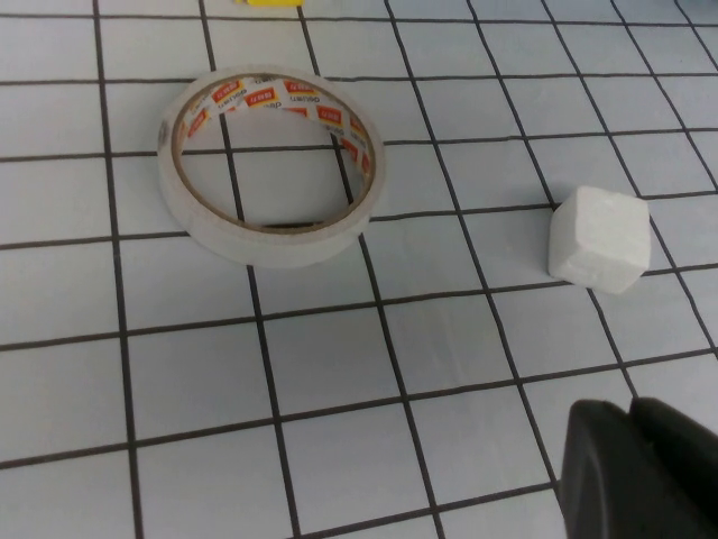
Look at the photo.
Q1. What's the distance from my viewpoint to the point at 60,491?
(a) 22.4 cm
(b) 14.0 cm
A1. a

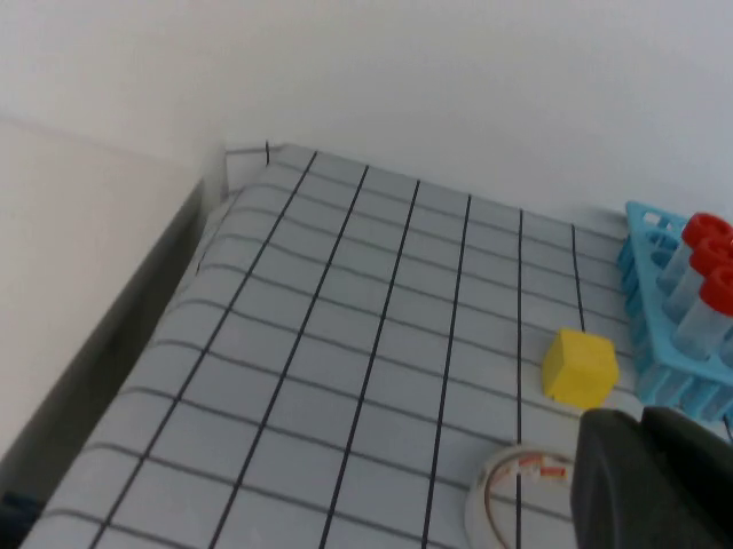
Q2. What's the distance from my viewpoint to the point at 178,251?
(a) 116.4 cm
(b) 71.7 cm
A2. b

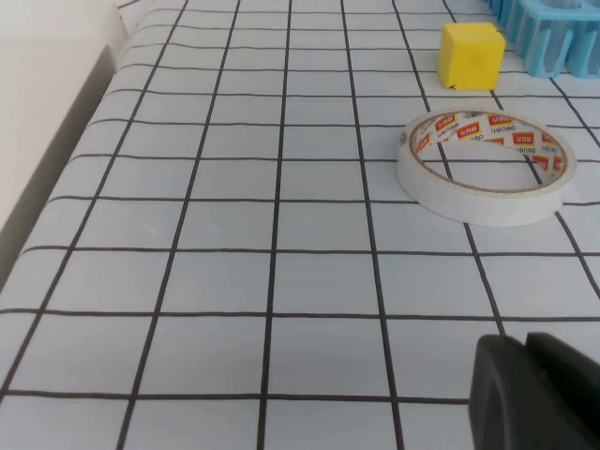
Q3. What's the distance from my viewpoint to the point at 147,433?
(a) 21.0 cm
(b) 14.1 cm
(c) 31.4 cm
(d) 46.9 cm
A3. a

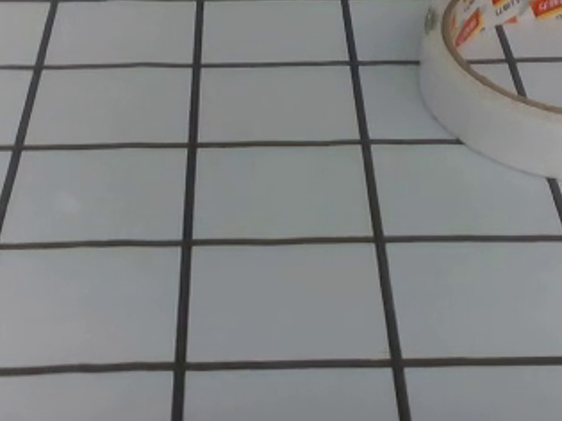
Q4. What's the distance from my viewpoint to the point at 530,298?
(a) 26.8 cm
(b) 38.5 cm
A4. a

